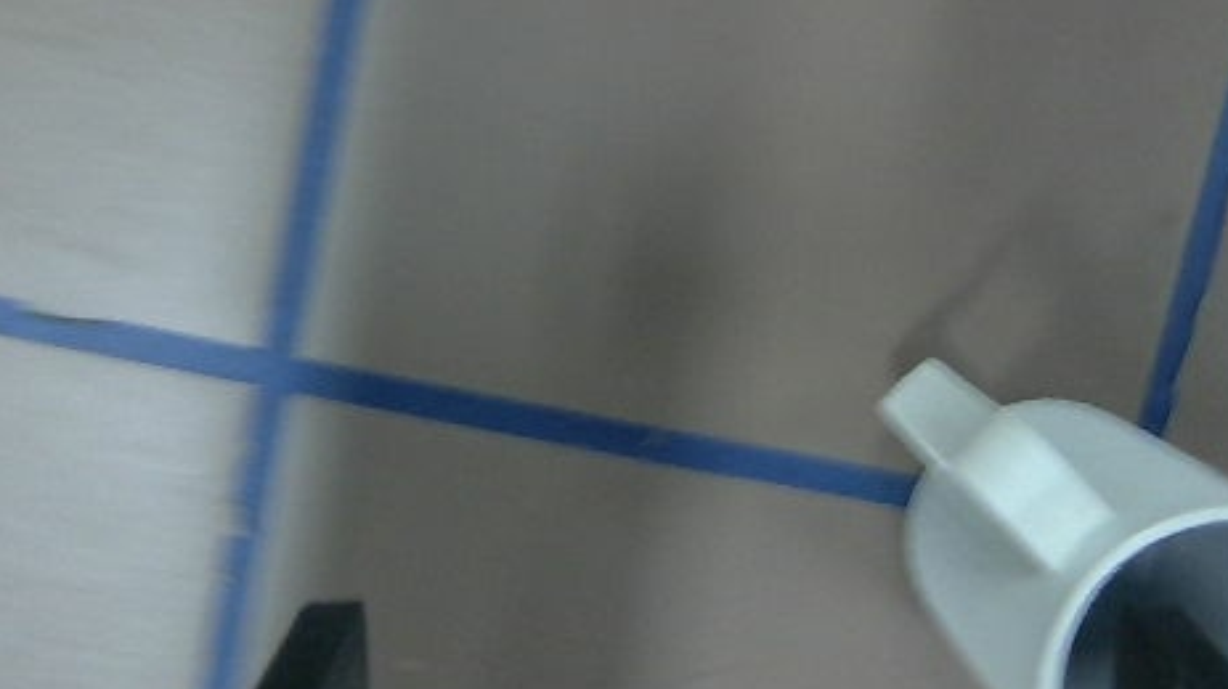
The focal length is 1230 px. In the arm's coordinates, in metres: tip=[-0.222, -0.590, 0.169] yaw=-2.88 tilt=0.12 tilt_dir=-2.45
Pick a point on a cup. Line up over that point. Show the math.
Cup: at (1048, 512)
Going straight down, the gripper lands at: (615, 367)
Gap right in the picture: about 0.083 m
Gap up in the picture: about -0.017 m
Picture right, in the arm's axes = (cos(yaw), sin(yaw)) = (cos(-2.88), sin(-2.88)) = (-0.966, -0.259)
Picture up, in the arm's axes = (-sin(yaw), cos(yaw)) = (0.259, -0.966)
Move = gap right * picture right + gap up * picture up = 0.083 * (-0.966, -0.259) + (-0.017) * (0.259, -0.966) = (-0.085, -0.005) m
Goal = tip + move = (-0.222, -0.590) + (-0.085, -0.005) = (-0.307, -0.595) m
Length of the move = sqrt((-0.085)^2 + (-0.005)^2) = 0.085 m
Lined up to begin with (within 0.02 m)? 0.085 >= 0.02, so no
